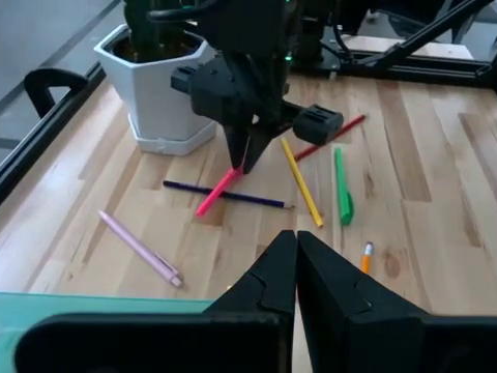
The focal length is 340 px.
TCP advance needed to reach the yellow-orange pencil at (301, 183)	326 mm
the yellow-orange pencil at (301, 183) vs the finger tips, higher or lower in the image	higher
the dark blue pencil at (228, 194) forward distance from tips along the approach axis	306 mm
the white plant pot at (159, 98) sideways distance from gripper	left 148 mm
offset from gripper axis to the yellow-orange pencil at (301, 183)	right 30 mm, then down 90 mm
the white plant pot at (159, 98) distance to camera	412 mm
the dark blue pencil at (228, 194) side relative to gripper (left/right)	left
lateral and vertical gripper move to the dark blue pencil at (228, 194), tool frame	left 65 mm, then down 97 mm
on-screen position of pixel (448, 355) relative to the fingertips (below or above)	below
